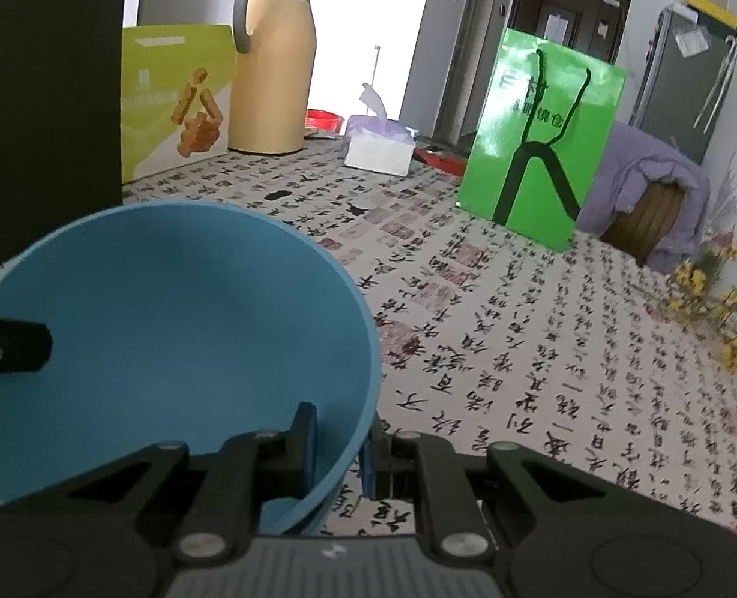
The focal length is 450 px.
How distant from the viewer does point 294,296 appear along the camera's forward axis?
7.11 inches

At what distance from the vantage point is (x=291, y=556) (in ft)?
0.175

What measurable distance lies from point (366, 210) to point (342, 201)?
0.034m

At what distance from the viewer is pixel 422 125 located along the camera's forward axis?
340.0 cm

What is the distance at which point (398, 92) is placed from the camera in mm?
2841

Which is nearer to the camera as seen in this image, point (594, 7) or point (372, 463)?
point (372, 463)

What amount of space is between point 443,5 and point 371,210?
117.77 inches

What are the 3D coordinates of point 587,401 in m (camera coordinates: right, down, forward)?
(0.199, 0.091, 0.363)

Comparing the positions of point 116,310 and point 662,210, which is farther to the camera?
point 662,210

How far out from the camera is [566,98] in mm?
526

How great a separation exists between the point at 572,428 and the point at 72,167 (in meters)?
0.532

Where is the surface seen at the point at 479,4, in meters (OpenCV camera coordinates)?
(1.122, -2.845, 3.551)

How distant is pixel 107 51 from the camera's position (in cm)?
34.0

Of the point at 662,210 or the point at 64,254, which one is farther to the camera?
the point at 662,210

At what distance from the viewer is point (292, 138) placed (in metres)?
0.700

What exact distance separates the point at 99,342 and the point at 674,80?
345.4 cm

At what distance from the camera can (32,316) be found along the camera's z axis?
15.2cm

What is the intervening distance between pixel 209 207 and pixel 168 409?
9.5 centimetres

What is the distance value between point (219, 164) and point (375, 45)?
8.664ft

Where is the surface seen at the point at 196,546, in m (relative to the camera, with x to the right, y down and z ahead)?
(-0.024, 0.035, 0.053)

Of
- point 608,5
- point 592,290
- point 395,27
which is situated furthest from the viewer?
point 608,5

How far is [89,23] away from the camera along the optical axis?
0.304 m

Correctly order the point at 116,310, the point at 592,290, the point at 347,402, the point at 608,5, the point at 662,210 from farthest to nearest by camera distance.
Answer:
the point at 608,5
the point at 662,210
the point at 592,290
the point at 116,310
the point at 347,402
